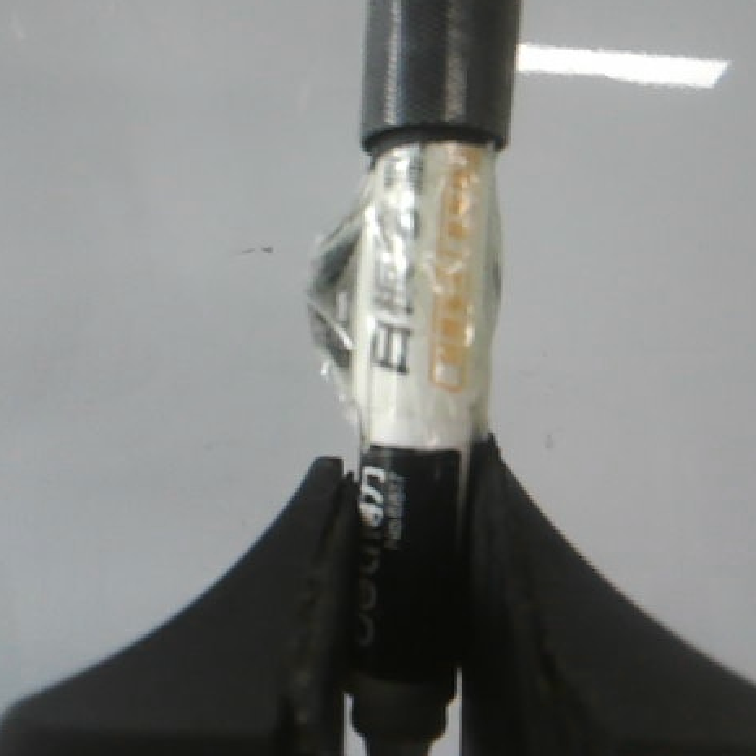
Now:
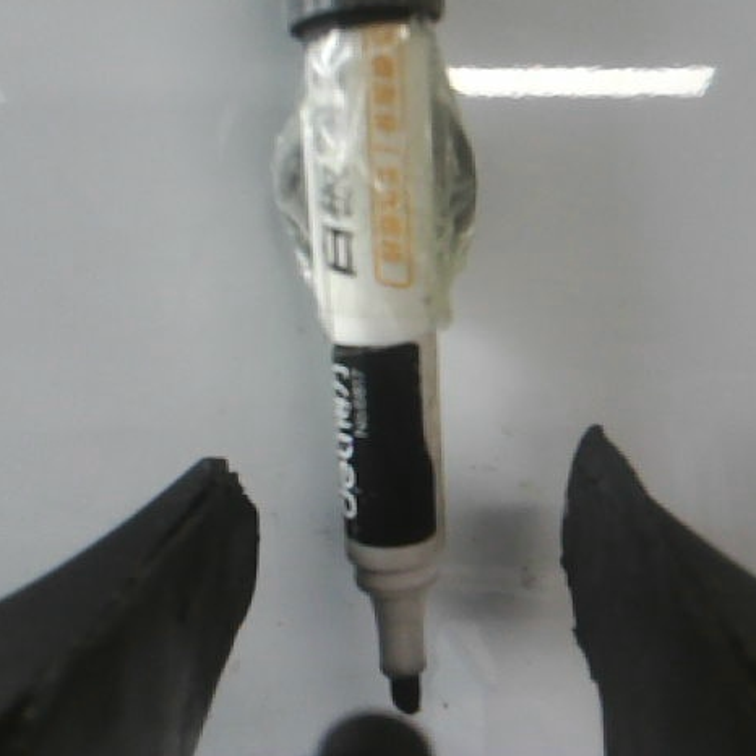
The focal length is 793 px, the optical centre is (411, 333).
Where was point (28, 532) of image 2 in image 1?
[268, 393]
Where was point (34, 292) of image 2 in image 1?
[292, 259]
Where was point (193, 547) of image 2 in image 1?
on the gripper
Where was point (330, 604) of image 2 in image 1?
hidden
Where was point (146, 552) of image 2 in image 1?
on the gripper
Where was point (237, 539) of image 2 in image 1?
on the gripper
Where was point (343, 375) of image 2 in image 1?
moved
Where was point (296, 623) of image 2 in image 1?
hidden
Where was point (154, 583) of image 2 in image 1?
on the gripper
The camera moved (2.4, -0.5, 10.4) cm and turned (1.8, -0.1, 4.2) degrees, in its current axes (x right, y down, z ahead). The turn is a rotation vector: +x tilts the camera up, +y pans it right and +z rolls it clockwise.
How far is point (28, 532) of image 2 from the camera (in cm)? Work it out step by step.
Match in image 1: (268, 393)
Lens distortion: small
With the camera's turn undone = (268, 393) rotated by (-1.8, 0.1, -4.2) degrees = (275, 428)
Shift in x = 275 - 28 = 247 px
Pixels from centre = 275 - 411 = -136 px
Depth = (focal length * move right - pixels from centre * move ahead) / shift = (793 * 2.4 - (-136) * 10.4) / 247 = (1903.2 - (-1414.4)) / 247 = 3317.6 / 247 = 13.4 cm
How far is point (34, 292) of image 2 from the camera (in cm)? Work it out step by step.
Match in image 1: (292, 259)
Lens distortion: small
With the camera's turn undone = (292, 259) rotated by (-1.8, 0.1, -4.2) degrees = (290, 293)
Shift in x = 290 - 34 = 256 px
Pixels from centre = 290 - 411 = -121 px
Depth = (focal length * move right - pixels from centre * move ahead) / shift = (793 * 2.4 - (-121) * 10.4) / 256 = (1903.2 - (-1258.4)) / 256 = 3161.6 / 256 = 12.3 cm
